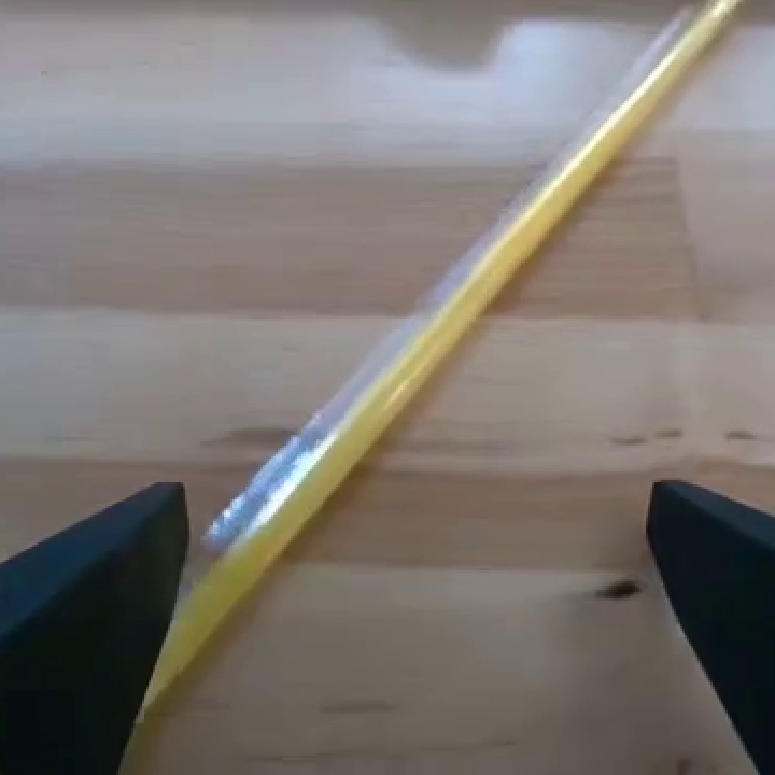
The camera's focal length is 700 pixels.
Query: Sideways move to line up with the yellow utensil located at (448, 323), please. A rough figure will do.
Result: The lateral move that lines the hand up with the yellow utensil located at (448, 323) is 5 millimeters to the right.
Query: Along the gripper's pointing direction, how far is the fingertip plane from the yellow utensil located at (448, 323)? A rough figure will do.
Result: The remaining forward travel before the fingers are even with the yellow utensil located at (448, 323) is 26 millimeters.
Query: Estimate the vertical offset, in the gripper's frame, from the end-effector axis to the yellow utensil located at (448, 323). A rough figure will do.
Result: To line the gripper up with the yellow utensil located at (448, 323) in its own frame, it must move 23 millimeters up.
